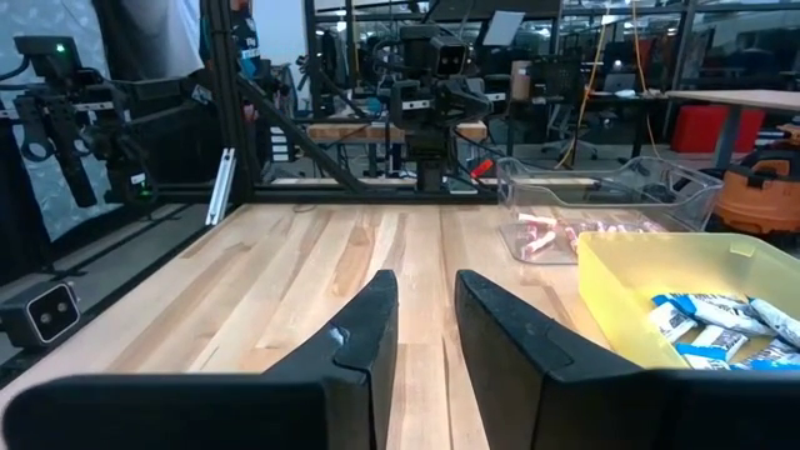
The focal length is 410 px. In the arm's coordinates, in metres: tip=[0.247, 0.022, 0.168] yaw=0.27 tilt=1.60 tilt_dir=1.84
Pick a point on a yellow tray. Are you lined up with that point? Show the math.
Yellow tray: pixel (638, 266)
Where the gripper would land if lowered straight down: below the picture
Offset right in the picture ≈ 0.256 m
Offset up in the picture ≈ 0.314 m
Picture right, in the arm's axes = (cos(yaw), sin(yaw)) = (cos(0.27), sin(0.27)) = (0.964, 0.267)
Picture up, in the arm's axes = (-sin(yaw), cos(yaw)) = (-0.267, 0.964)
Move = offset right * picture right + offset up * picture up = 0.256 * (0.964, 0.267) + 0.314 * (-0.267, 0.964) = (0.163, 0.371) m
Target = tip + move = (0.247, 0.022) + (0.163, 0.371) = (0.410, 0.393) m
Length of the move = sqrt(0.163^2 + 0.371^2) = 0.405 m
Lined up (within 0.02 m)? 0.405 >= 0.02, so no
